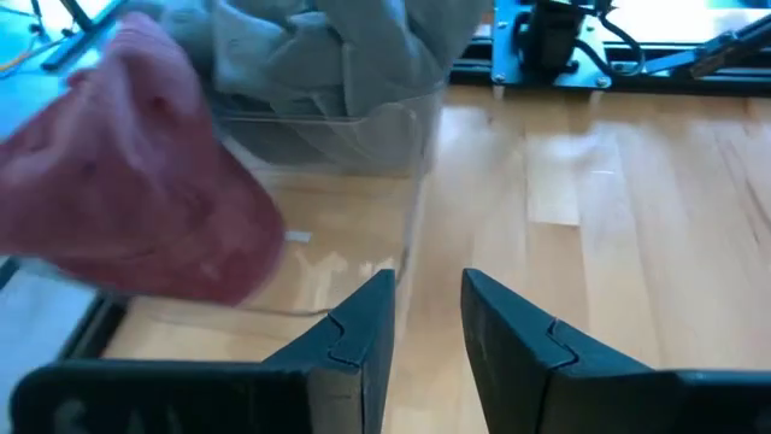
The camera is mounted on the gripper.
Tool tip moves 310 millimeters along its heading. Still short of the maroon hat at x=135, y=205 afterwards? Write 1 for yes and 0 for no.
0
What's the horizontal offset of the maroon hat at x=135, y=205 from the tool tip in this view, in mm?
169 millimeters to the left.
